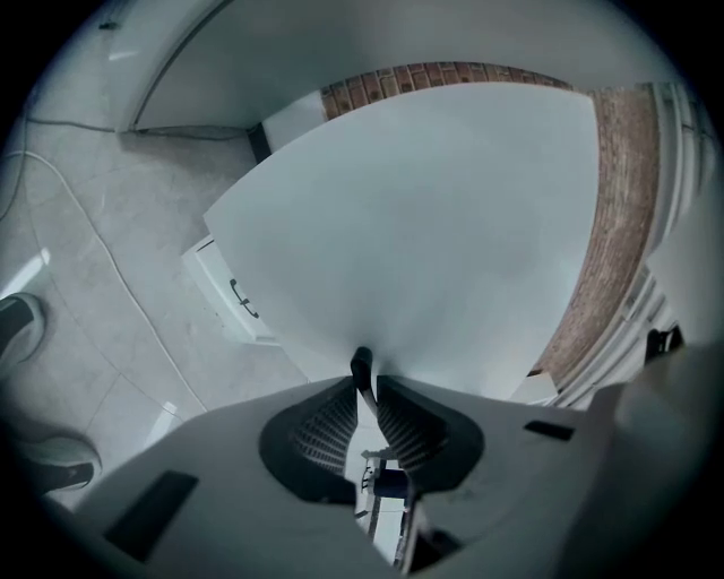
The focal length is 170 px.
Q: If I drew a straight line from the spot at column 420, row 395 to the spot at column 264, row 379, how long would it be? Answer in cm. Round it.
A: 68 cm
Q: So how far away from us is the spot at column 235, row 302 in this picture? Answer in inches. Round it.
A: 15 in
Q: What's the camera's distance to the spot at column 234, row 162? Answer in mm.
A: 498 mm
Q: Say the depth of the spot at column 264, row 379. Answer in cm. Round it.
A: 55 cm
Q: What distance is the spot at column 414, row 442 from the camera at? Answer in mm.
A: 65 mm
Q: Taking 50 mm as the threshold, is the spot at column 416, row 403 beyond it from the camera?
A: yep
